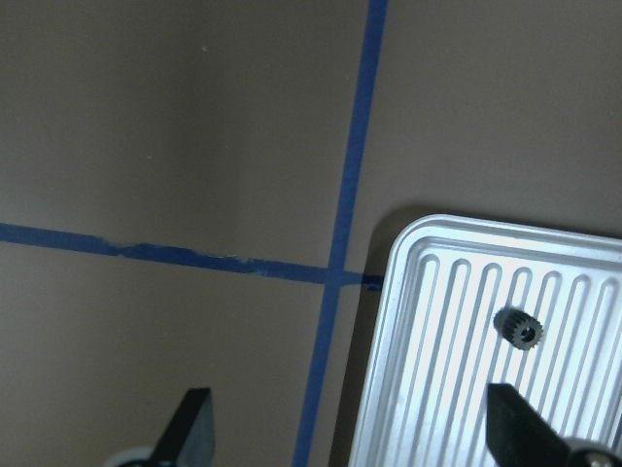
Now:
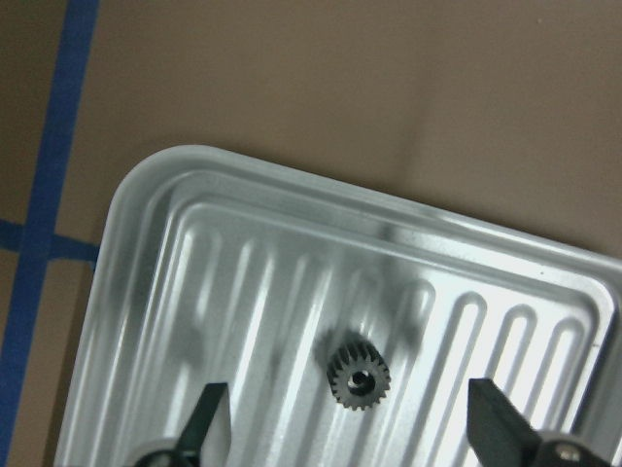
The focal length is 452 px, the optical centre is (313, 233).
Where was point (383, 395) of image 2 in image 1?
[539, 340]
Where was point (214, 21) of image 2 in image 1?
[431, 137]
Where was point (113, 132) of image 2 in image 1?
[376, 208]
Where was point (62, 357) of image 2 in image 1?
[350, 342]
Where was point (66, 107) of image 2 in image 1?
[349, 197]
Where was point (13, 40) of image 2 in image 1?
[317, 162]
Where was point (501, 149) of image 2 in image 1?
[595, 188]
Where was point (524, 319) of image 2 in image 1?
[611, 285]
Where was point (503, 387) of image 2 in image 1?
[602, 327]
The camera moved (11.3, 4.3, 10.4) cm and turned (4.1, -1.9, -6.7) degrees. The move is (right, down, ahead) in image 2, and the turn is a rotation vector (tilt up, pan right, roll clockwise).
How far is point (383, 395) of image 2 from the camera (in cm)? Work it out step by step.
Same point in image 1: (539, 340)
Lens distortion: small
With the camera's turn undone = (539, 340) rotated by (-4.1, 1.9, 6.7) degrees = (547, 405)
Shift in x = 547 - 383 = 164 px
Pixels from centre = 547 - 313 = 234 px
Depth = (focal length × move right - pixels from centre × move ahead) / shift = (452 × 11.3 - 234 × 10.4) / 164 = (5107.6 - 2433.6) / 164 = 2674 / 164 = 16.3 cm
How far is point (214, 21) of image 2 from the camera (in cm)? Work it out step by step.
Same point in image 1: (431, 137)
Lens distortion: small
With the camera's turn undone = (431, 137) rotated by (-4.1, 1.9, 6.7) degrees = (454, 185)
Shift in x = 454 - 214 = 240 px
Pixels from centre = 454 - 313 = 141 px
Depth = (focal length × move right - pixels from centre × move ahead) / shift = (452 × 11.3 - 141 × 10.4) / 240 = (5107.6 - 1466.4) / 240 = 3641.2 / 240 = 15.2 cm
